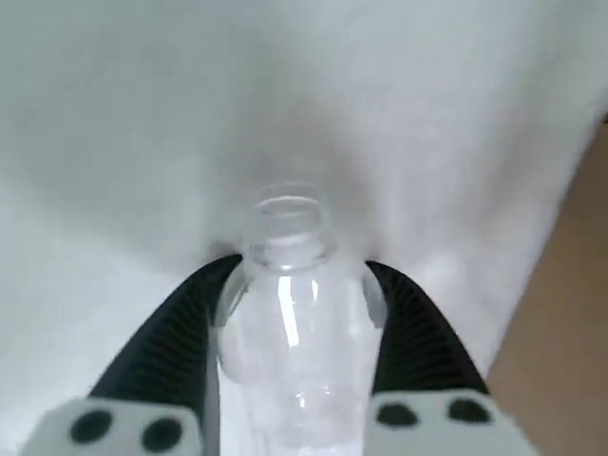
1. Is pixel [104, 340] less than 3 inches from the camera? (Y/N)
N
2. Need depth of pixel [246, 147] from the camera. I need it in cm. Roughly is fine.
~12 centimeters
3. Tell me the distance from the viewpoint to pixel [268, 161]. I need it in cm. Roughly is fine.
~13 centimeters
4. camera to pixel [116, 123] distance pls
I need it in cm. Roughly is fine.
~11 centimeters
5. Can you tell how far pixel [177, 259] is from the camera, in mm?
~135 millimeters
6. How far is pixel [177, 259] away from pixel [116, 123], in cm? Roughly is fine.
~4 centimeters
